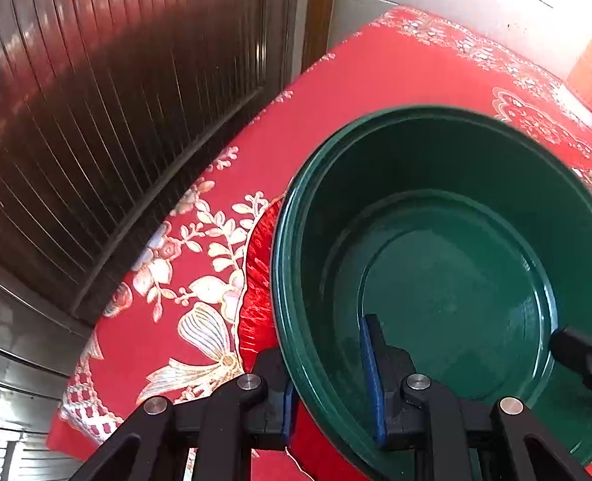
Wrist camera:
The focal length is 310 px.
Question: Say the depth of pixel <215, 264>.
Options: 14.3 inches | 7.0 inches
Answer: 7.0 inches

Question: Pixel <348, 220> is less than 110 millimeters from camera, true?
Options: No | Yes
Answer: No

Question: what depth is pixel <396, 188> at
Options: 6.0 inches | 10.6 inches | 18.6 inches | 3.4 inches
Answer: 6.0 inches

